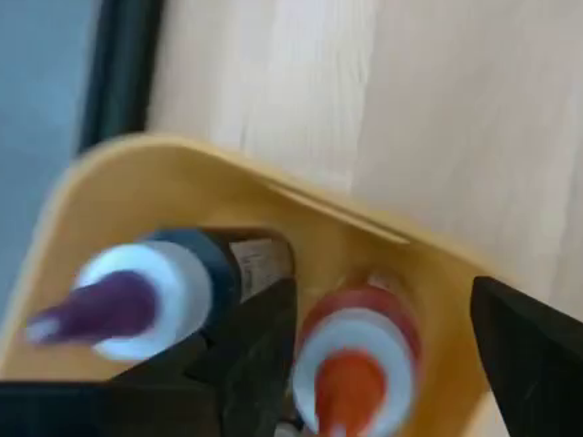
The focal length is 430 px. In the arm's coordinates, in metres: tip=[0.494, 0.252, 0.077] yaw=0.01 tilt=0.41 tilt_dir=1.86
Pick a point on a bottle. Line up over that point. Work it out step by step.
Bottle: pixel (161, 284)
Going straight down, the gripper lands at: (390, 291)
Gap right in the picture ≈ -0.052 m
Gap up in the picture ≈ 0.004 m
Picture right, in the arm's axes = (cos(yaw), sin(yaw)) = (cos(0.01), sin(0.01)) = (1.000, 0.010)
Picture up, in the arm's axes = (-sin(yaw), cos(yaw)) = (-0.010, 1.000)
Move = gap right * picture right + gap up * picture up = -0.052 * (1.000, 0.010) + 0.004 * (-0.010, 1.000) = (-0.052, 0.003) m
Goal = tip + move = (0.494, 0.252) + (-0.052, 0.003) = (0.442, 0.255) m
Distance to move = sqrt((-0.052)^2 + 0.003^2) = 0.052 m
Lined up before moving (within 0.02 m)? 0.052 >= 0.02, so no
